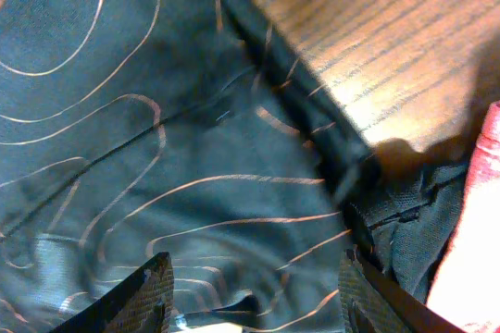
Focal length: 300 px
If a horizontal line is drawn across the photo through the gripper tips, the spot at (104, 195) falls above it.
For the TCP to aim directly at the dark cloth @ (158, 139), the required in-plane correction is 41 millimetres left and 28 millimetres up.
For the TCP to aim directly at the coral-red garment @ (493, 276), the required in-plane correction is 120 millimetres right and 41 millimetres down.
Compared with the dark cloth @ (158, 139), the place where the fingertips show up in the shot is lower.
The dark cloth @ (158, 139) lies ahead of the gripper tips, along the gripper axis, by 50 millimetres.
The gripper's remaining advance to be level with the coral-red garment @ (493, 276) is 41 millimetres.
